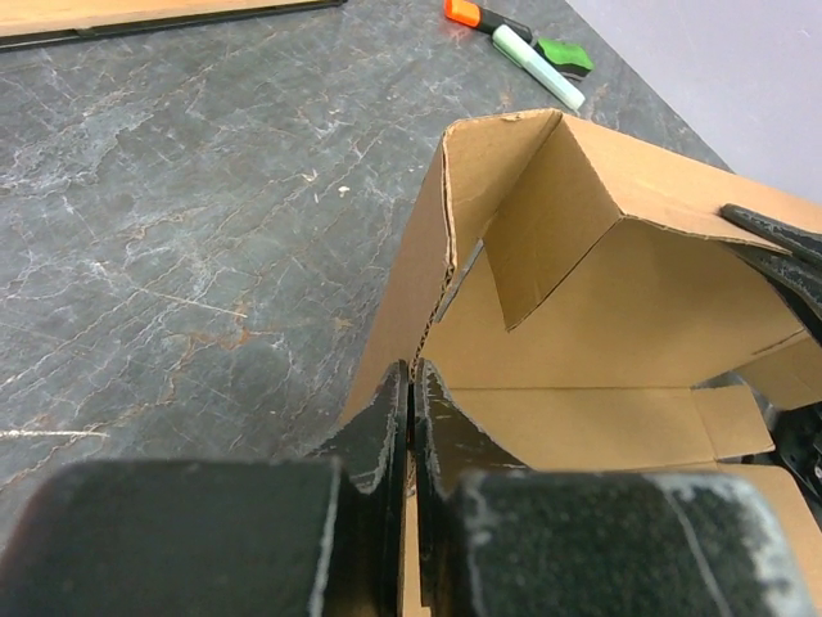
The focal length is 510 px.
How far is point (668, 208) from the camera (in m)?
0.164
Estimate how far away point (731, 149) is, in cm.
64.3
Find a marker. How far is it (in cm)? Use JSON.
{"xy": [509, 44], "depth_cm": 51.8}
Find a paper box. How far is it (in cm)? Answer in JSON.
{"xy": [569, 328], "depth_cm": 29.2}
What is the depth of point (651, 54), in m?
0.651
